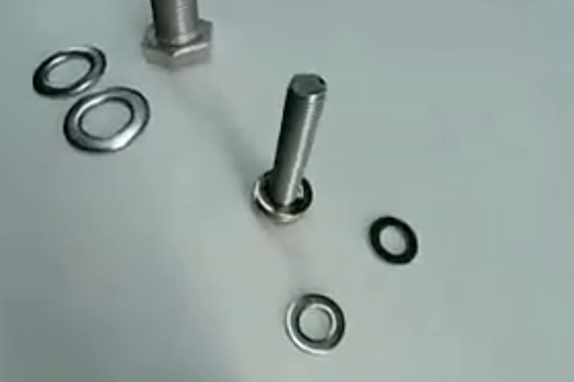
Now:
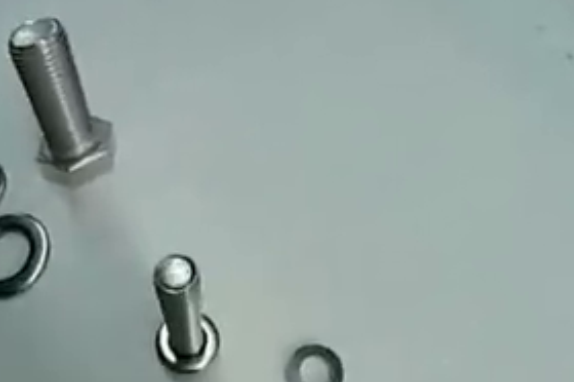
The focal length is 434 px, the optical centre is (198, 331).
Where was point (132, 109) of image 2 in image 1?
[229, 20]
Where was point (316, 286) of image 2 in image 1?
[393, 173]
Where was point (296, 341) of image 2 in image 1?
[378, 212]
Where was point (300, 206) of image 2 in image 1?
[378, 110]
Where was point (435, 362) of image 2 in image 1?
[495, 255]
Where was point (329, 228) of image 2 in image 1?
[402, 131]
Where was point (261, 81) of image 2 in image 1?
[342, 14]
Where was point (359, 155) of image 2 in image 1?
[428, 82]
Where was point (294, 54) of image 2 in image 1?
out of view
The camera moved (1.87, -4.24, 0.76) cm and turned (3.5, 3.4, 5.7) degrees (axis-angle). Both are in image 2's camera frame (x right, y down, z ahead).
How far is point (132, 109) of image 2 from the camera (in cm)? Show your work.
Match in image 1: (229, 20)
Lens distortion: too large to triangulate
Depth by eye ≈ 17.5 cm
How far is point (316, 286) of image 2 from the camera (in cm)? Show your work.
Match in image 1: (393, 173)
Lens distortion: too large to triangulate
Depth by eye ≈ 14.8 cm
